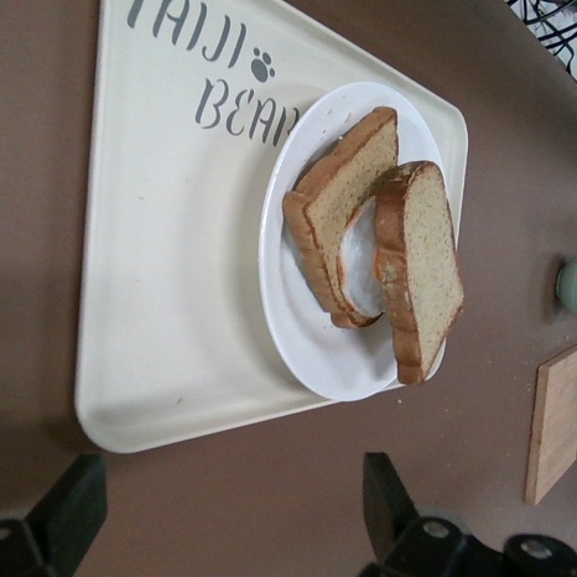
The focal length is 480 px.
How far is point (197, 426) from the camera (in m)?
0.29
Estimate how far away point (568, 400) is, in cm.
85.3
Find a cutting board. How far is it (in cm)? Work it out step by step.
Pixel: (562, 381)
Edges: (539, 500), (570, 349)
Apparent size = sqrt((570 - 539)**2 + (500 - 349)**2) = 154 px
Physical size ~ 26.6 cm
Depth = focal length * physical size / apparent size = 480 * 26.6 / 154 = 82.9 cm
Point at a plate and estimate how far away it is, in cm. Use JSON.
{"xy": [344, 365], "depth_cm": 37.4}
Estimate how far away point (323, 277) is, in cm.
31.9
